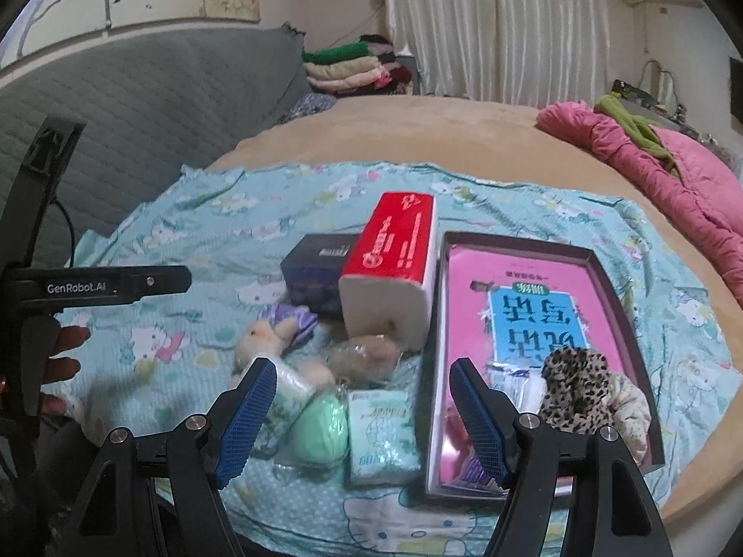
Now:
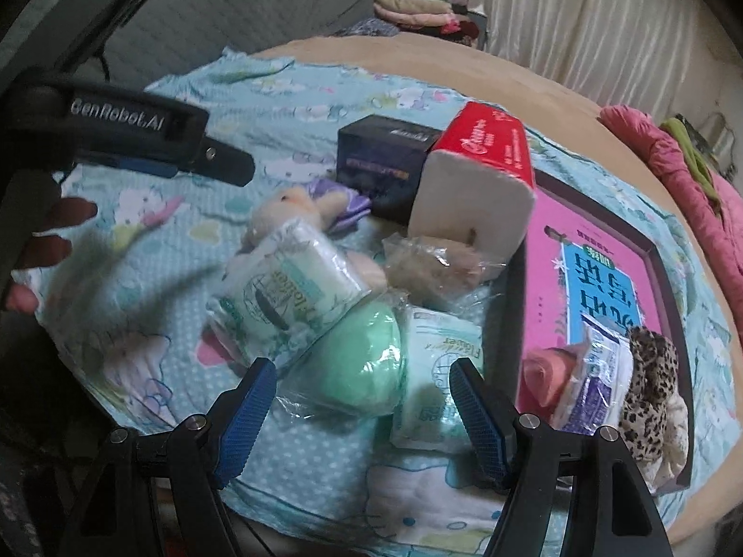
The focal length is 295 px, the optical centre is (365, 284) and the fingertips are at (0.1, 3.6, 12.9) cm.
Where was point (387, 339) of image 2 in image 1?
[330, 418]
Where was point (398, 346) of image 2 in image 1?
[340, 421]
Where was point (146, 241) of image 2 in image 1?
[165, 372]
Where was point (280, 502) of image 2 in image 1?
[294, 534]
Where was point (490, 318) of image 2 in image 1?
[422, 380]
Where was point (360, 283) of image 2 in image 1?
[308, 386]
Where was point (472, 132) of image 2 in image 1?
[376, 239]
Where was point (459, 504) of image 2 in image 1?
[415, 518]
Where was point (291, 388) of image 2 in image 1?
[283, 458]
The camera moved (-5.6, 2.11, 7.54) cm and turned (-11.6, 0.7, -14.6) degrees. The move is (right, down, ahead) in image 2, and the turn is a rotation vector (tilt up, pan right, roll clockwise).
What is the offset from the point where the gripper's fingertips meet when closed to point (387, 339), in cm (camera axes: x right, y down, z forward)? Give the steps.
Match in image 1: (330, 418)
Lens distortion: too large to triangulate
Estimated depth ≈ 13.6 cm
Right of the camera = (x - centre x) · depth / focal length = (387 - 365) · 13.6 / 295 = 1.0 cm
Down from the camera = (y - centre y) · depth / focal length = (339 - 284) · 13.6 / 295 = 2.5 cm
Offset = (right, down, depth) - fingertips = (1.0, 2.5, 13.6) - (0.1, 3.6, 12.9) = (0.9, -1.1, 0.7) cm
Would closing now pinch that exact spot? maybe
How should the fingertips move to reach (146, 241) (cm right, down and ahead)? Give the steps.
Match in image 1: (165, 372)
Lens distortion: too large to triangulate
Estimated depth ≈ 19.6 cm
Right of the camera ≈ -18.4 cm
Down from the camera ≈ -3.6 cm
Offset = (right, down, depth) - fingertips = (-18.4, -3.6, 19.6) - (0.1, 3.6, 12.9) = (-18.5, -7.2, 6.7) cm
Would closing now pinch that exact spot? no
